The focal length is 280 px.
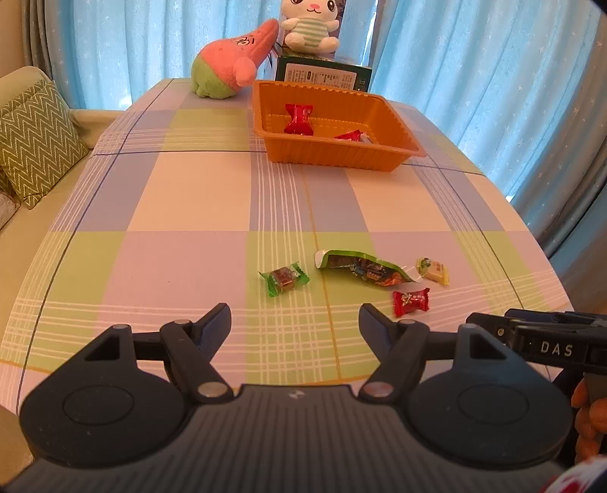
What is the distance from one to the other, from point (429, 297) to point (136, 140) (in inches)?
19.71

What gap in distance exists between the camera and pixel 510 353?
0.207 ft

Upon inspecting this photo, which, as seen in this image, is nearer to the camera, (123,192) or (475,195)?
(123,192)

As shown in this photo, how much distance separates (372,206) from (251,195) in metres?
0.167

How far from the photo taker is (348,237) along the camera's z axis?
337 millimetres

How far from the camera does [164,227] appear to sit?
11.84 inches

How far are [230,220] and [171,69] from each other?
33.84 inches

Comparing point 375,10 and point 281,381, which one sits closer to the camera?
point 281,381

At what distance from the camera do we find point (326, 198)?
0.380 meters

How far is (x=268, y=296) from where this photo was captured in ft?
0.870

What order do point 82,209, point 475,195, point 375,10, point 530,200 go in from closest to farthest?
point 82,209 < point 475,195 < point 375,10 < point 530,200

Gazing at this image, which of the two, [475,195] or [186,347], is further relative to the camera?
[475,195]

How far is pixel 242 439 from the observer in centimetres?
4.4

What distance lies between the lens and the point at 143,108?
503 mm

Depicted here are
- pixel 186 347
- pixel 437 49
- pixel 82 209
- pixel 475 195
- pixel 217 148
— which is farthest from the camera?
pixel 437 49

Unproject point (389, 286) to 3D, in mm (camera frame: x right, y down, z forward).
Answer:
(102, 50, 295)

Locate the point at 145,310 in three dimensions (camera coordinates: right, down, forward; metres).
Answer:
(-0.139, 0.065, 0.230)

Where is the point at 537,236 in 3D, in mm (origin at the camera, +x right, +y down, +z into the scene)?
(1171, -19, 1004)

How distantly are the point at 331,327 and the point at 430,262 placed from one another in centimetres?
15.2

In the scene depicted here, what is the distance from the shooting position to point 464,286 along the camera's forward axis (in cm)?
31.1

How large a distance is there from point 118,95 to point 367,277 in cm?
125.6

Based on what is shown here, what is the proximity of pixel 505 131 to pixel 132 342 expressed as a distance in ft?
3.896

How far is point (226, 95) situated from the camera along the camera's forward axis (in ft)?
1.847
